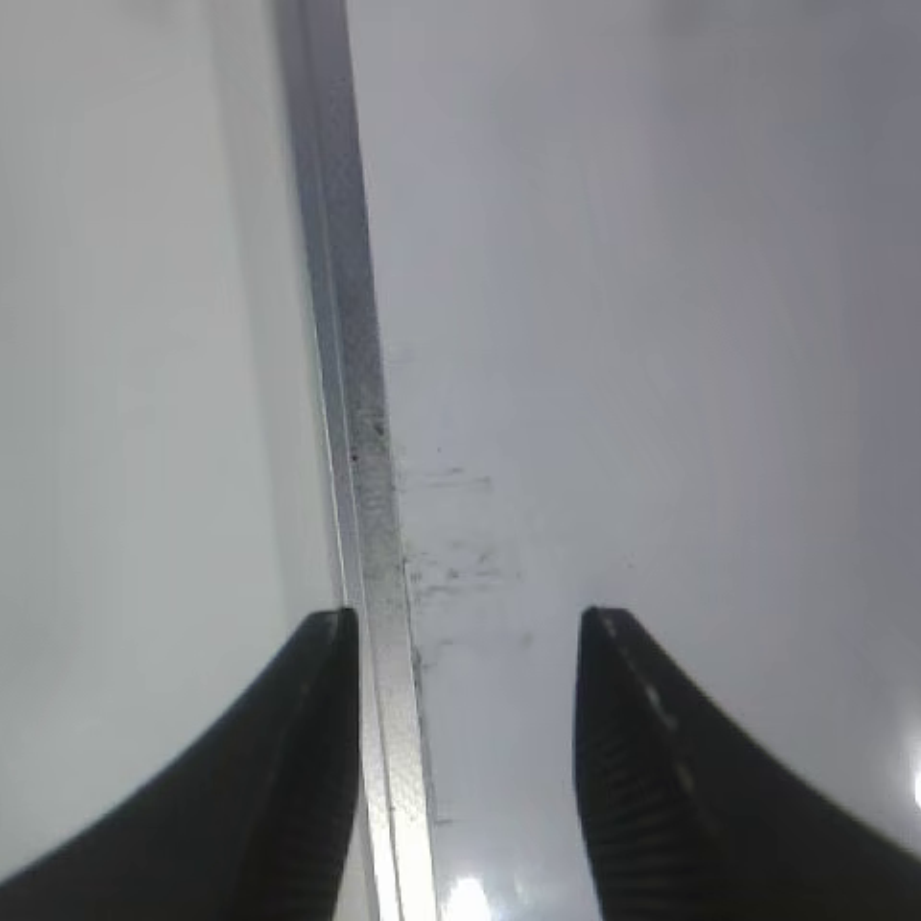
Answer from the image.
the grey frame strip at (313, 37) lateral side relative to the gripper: Left
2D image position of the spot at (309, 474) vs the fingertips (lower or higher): Higher
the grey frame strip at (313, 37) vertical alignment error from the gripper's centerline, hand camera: Up by 8 centimetres
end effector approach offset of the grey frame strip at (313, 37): 15 centimetres
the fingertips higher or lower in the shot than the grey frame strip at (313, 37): Lower
